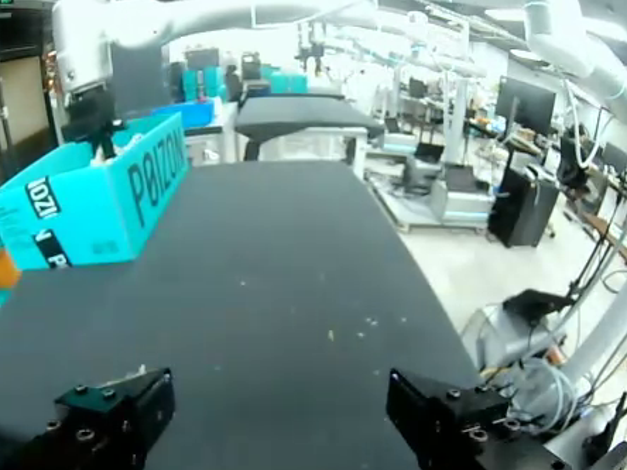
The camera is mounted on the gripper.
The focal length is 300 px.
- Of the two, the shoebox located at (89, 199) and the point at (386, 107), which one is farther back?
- Of the pair the shoebox located at (89, 199) and the point at (386, 107), the one farther out is the point at (386, 107).
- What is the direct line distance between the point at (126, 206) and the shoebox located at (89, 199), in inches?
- As the crow flies, the point at (126, 206) to the shoebox located at (89, 199) is 2.3 inches.
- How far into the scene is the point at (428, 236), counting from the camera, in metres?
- The range from the camera to the point at (428, 236) is 1.869 metres.
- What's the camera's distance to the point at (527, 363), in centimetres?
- In camera coordinates, the point at (527, 363) has a depth of 71.5 centimetres.
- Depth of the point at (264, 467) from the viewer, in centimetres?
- The point at (264, 467) is at a depth of 18.0 centimetres.
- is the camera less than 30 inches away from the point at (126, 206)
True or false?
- true
